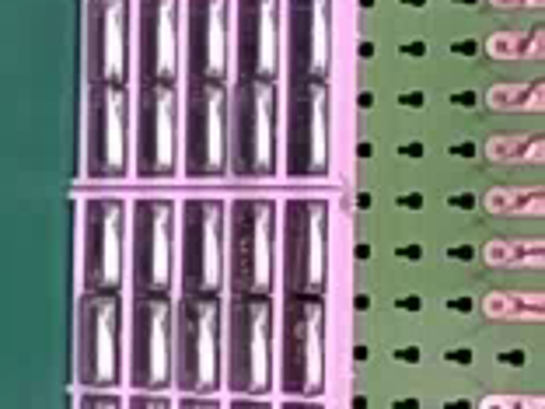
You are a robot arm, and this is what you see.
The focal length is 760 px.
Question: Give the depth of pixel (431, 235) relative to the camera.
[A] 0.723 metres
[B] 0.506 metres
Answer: A

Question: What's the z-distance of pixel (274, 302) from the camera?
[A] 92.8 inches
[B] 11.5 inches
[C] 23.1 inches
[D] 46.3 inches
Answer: C

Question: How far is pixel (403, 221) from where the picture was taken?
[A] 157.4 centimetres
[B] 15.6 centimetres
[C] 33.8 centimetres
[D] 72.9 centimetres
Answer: D

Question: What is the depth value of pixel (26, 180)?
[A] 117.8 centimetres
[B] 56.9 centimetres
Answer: B

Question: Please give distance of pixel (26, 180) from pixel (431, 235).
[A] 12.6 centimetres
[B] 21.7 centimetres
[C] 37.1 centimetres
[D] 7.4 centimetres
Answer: C

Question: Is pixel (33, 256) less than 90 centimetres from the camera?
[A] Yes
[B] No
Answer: A

